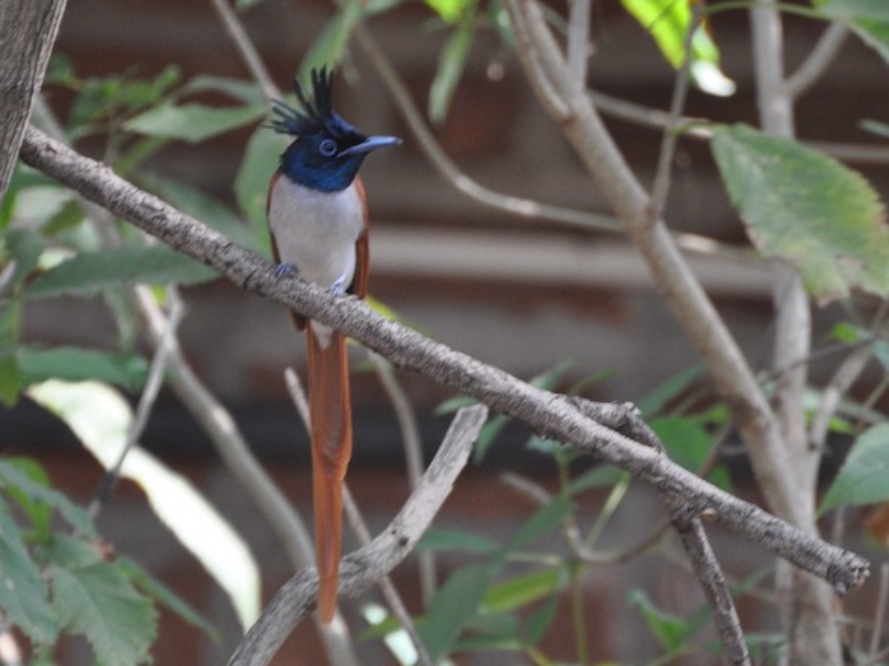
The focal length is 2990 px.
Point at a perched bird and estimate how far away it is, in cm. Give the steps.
Position in the image: (333, 267)
Edges: (317, 70), (329, 615)
Span in pixels = sqrt((329 - 317)^2 + (615 - 70)^2) = 545 px
Real span ≈ 22.2 cm
Distance = focal length * real span / span in pixels = 2990 * 22.2 / 545 = 121.8 cm
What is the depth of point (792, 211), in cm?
106.1
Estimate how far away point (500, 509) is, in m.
1.59
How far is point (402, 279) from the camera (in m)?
1.61
